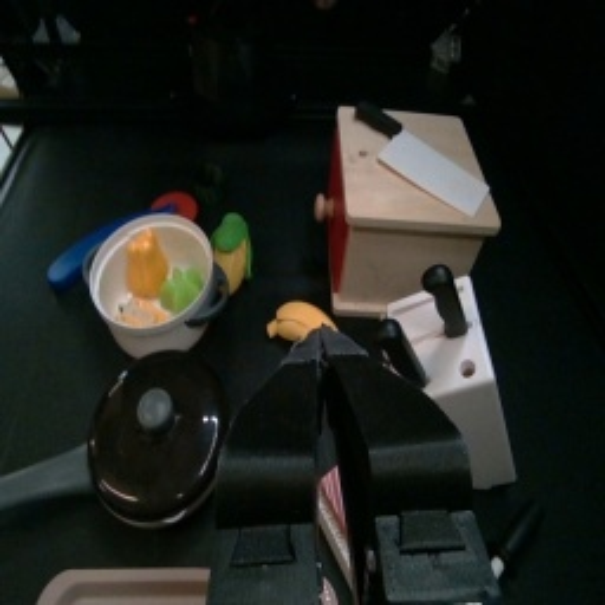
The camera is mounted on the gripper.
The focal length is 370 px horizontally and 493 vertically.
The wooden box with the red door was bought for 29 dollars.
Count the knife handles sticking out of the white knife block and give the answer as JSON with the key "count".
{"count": 2}
Out of the surface at (495, 457) and the white knife block at pixel (454, 374), which one is the farther away? Tell me briefly.
Farther: the surface at (495, 457)
What's the depth of the surface at (48, 100) in this frame? Tell me briefly.
The camera is 0.578 m from the surface at (48, 100).
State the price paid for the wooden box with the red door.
The wooden box with the red door cost 29 dollars.
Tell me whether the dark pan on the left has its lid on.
Yes, the lid is on.
Is the surface at (199, 584) farther from the camera than the surface at (428, 282), or is it the other way around? Tell me briefly.
I think the surface at (199, 584).
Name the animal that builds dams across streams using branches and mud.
The beaver
Could you estimate how far the surface at (53, 566) is from the camera? Tell me briefly.
0.270 m from the camera.
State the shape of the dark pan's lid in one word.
Round
